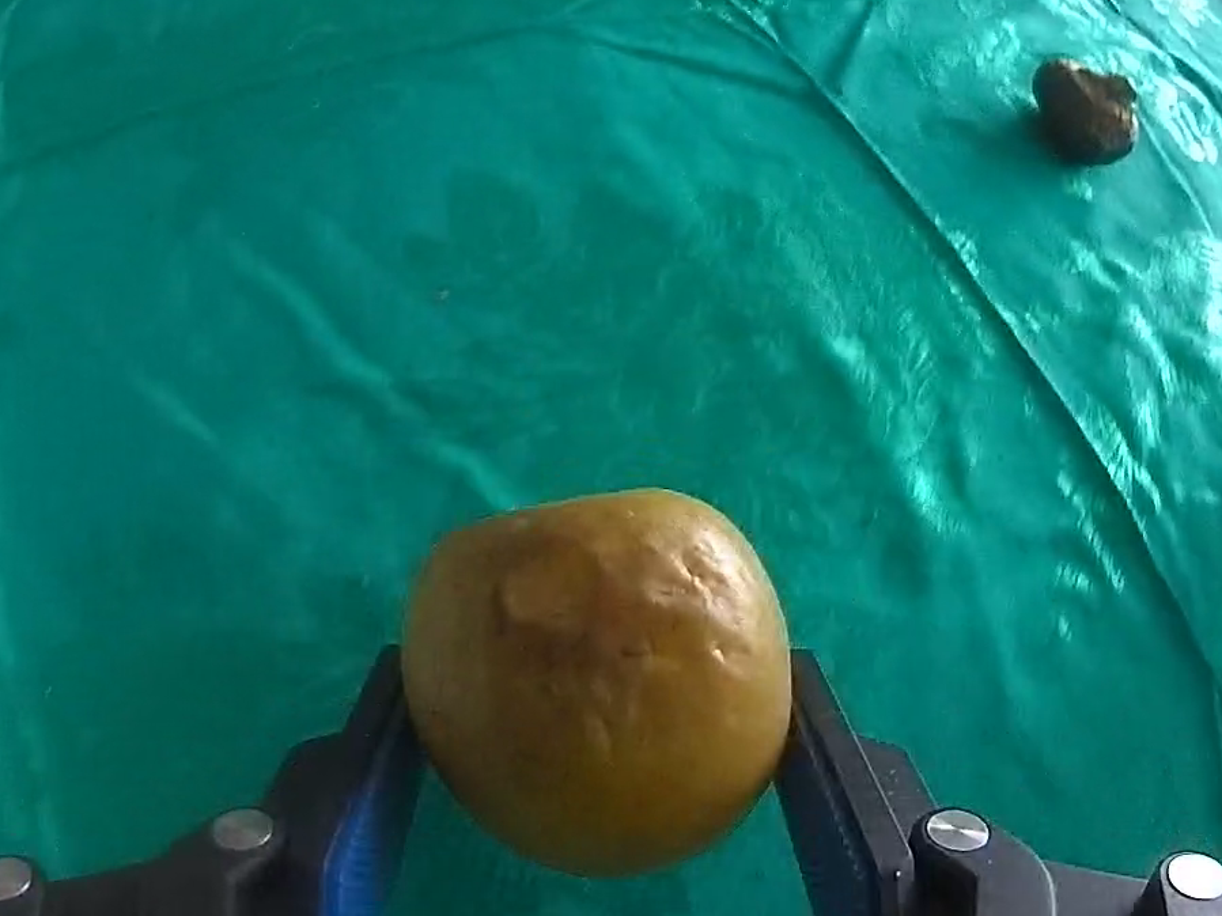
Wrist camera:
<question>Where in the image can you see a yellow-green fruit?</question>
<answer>598,682</answer>
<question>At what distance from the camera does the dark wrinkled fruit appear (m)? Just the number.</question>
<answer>0.224</answer>
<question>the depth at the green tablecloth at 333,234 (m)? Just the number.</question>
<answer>0.182</answer>
